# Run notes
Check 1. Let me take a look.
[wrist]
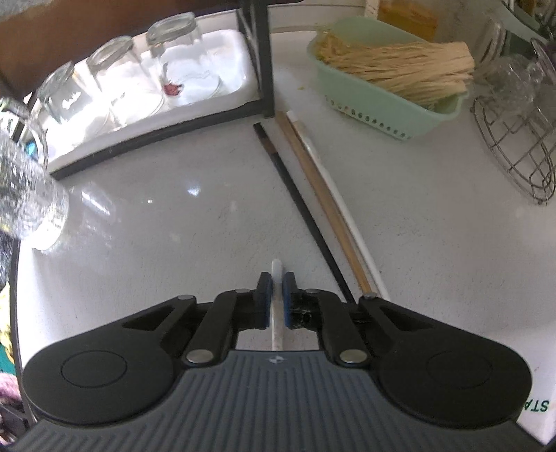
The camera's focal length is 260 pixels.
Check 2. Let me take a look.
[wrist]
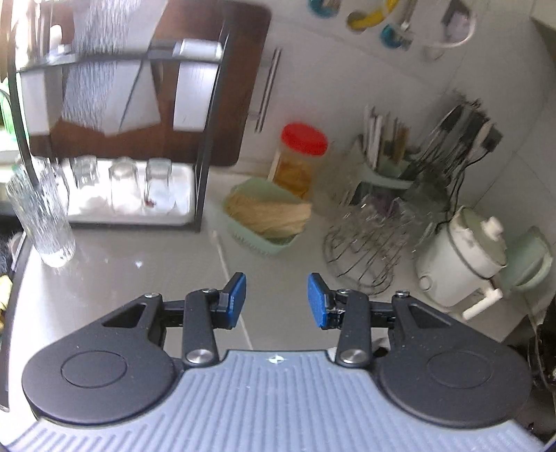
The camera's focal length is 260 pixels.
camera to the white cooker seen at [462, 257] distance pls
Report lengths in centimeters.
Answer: 42.3 cm from the camera.
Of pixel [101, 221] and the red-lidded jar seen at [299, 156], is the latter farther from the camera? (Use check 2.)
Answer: yes
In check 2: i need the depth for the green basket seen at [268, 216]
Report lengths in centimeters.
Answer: 43.7 cm from the camera.
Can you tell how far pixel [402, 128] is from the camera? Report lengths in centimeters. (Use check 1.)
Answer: About 19.4 cm.
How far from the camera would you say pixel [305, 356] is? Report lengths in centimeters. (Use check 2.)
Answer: Roughly 6.0 cm.
